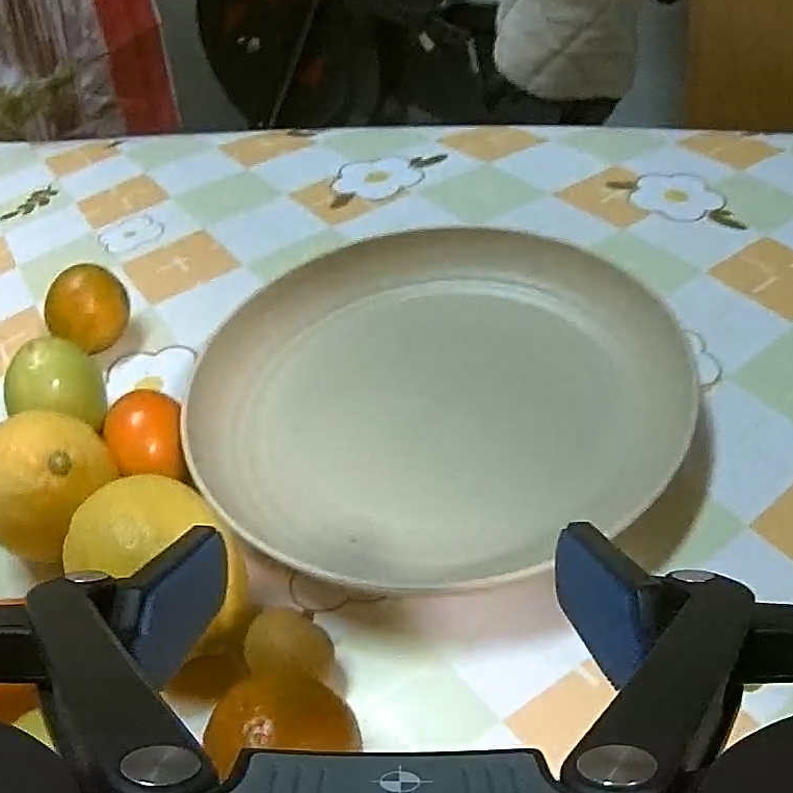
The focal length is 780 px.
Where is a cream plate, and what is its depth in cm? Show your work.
Location: (443, 400)
Edges: (183, 430), (700, 391)
Span in the image = √((700 - 183)² + (430 - 391)²) = 518 px
Physical span ≈ 19.4 cm
Distance from the camera = focal length · physical span / span in the image = 780 · 19.4 / 518 = 29.2 cm
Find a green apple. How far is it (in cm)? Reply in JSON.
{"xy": [55, 376], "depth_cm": 29.8}
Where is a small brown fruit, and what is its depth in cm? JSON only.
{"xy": [289, 646], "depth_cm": 21.7}
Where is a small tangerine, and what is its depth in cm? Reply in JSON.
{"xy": [147, 433], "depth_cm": 28.3}
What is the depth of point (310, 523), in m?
0.275
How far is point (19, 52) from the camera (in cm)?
97.5
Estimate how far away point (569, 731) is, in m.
0.207
